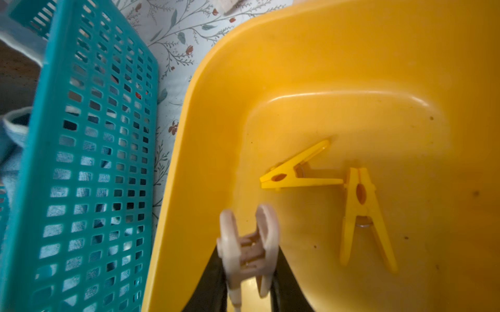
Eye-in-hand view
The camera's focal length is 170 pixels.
How far forward is the yellow tray near (216, 135), measured from the fingertips along where the gripper points? Measure in inches.
=> 2.4 inches
Calculate the tool-frame translation, excluding approach, that aligns the gripper with the yellow tray near (216, 135). Measure in inches.
=> 1.0 inches to the left and 1.6 inches up
Report the horizontal and vertical correction that brings the gripper in line with the beige clothespin near (248, 243). Measure in inches.
=> 0.0 inches to the left and 0.8 inches up
Please tell me the depth of the beige clothespin near (248, 243) as seen from the camera. Measure in inches.
=> 3.0 inches
